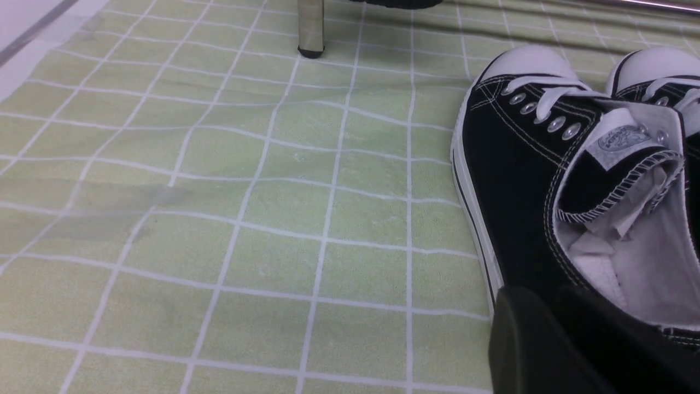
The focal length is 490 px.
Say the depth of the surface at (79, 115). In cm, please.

approximately 34.5 centimetres

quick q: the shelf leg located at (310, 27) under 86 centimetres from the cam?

yep

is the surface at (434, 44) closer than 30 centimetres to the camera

nope

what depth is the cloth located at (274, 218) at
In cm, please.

approximately 28.5 centimetres

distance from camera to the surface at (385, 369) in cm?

approximately 22.6 centimetres

